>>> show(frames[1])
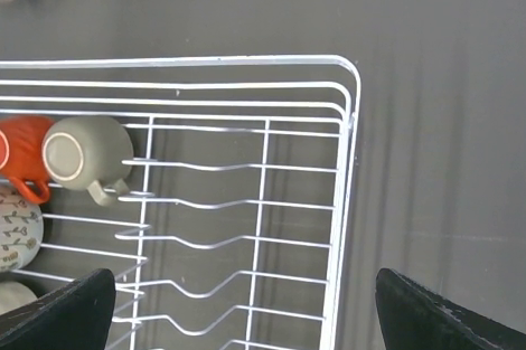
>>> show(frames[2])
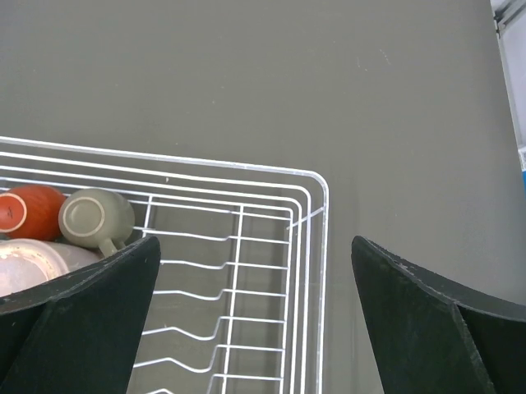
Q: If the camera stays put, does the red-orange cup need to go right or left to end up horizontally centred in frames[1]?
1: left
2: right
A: 2
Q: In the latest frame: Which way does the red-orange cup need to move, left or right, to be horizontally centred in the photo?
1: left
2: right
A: 2
